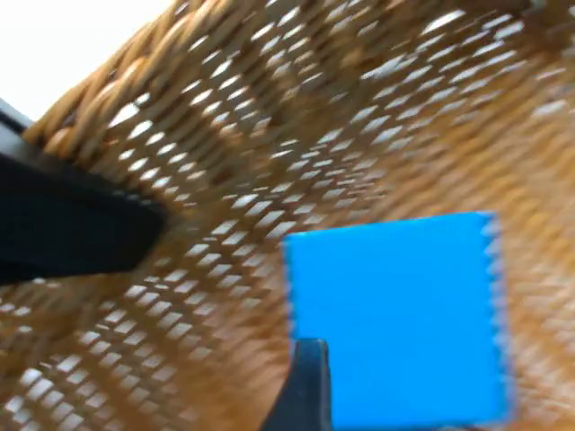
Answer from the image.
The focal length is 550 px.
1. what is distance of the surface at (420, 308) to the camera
The surface at (420, 308) lies at roughly 0.138m from the camera.
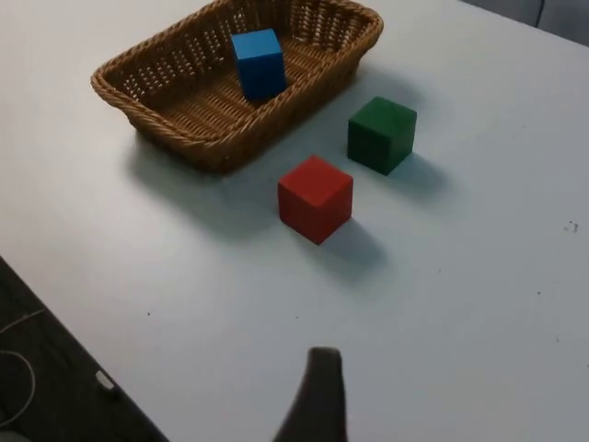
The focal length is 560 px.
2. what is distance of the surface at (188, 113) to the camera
The surface at (188, 113) lies at roughly 0.644m from the camera.
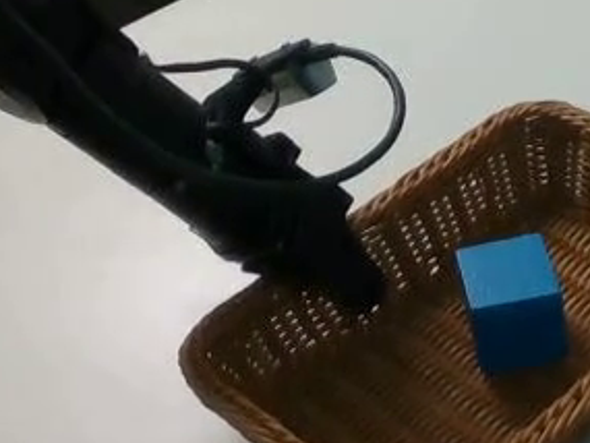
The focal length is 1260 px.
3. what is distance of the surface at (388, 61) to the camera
The surface at (388, 61) lies at roughly 0.973m from the camera.
